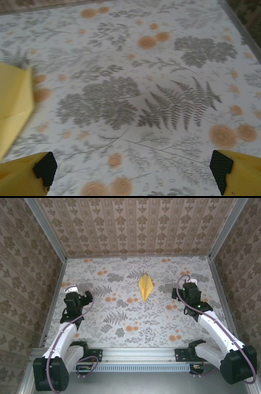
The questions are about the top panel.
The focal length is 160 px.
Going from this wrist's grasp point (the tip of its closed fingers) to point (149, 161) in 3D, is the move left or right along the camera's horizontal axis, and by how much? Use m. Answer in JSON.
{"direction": "right", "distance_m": 0.026}

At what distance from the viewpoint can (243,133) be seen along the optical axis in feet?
0.840

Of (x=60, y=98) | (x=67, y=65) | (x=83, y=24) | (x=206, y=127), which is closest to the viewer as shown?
(x=206, y=127)

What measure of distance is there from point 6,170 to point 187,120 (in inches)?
9.87

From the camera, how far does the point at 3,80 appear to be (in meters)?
0.283

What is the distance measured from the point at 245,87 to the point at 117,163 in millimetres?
268

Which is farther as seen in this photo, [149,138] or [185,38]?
[185,38]

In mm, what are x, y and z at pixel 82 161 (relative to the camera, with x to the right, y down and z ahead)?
(-76, 99, 245)

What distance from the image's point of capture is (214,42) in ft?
1.142

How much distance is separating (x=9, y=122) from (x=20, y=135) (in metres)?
0.030

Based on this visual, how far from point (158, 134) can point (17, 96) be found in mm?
264

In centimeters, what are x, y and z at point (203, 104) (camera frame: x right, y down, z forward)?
(12.9, 1.1, 28.2)

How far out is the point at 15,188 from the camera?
0.205 ft

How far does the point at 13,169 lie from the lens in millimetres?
70

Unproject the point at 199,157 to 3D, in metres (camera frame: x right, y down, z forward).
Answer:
(0.103, 0.092, 0.242)

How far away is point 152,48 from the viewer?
346 mm

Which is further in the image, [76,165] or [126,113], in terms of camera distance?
[126,113]

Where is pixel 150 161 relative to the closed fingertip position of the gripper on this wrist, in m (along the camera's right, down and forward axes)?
(0.028, 0.061, 0.149)

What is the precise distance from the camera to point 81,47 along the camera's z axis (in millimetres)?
355

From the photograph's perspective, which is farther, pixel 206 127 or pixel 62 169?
pixel 206 127

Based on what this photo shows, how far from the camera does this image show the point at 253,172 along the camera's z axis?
64 millimetres

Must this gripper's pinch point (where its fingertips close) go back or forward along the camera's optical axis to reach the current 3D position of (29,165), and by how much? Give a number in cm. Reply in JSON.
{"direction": "back", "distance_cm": 2.1}

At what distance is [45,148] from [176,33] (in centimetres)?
35.1

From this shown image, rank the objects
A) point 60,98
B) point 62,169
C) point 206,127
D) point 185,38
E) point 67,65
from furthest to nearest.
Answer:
1. point 185,38
2. point 67,65
3. point 60,98
4. point 206,127
5. point 62,169

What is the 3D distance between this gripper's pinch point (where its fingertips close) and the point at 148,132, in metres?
0.173

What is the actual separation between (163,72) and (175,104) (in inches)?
2.80

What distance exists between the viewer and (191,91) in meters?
0.295
